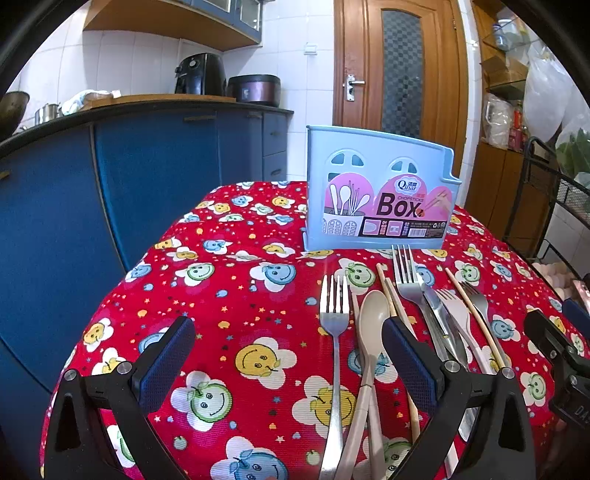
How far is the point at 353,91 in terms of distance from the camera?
1.070 meters

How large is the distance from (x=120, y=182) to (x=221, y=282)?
1.400 ft

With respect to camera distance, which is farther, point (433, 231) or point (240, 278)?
point (433, 231)

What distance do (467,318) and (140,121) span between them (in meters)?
0.674

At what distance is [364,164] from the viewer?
20.0 cm

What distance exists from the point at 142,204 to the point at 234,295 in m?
0.468

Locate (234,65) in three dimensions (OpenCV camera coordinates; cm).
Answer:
(-39.4, -131.1, 116.3)

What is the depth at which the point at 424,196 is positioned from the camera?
210mm

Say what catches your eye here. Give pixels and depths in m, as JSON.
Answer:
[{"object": "red smiley tablecloth", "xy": [229, 295], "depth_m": 0.182}, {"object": "beige spoon", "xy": [372, 329], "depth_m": 0.144}, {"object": "steel fork", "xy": [334, 332], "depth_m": 0.159}]

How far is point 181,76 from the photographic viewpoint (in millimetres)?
691

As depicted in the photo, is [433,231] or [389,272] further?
[433,231]

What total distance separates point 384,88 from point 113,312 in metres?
1.518

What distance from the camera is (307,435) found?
0.093m

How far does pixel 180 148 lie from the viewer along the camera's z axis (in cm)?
55.1

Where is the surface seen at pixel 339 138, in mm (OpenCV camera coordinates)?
(46, -107, 191)

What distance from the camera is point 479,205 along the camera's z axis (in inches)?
35.12

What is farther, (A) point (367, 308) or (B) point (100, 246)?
(B) point (100, 246)

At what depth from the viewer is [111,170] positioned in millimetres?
360
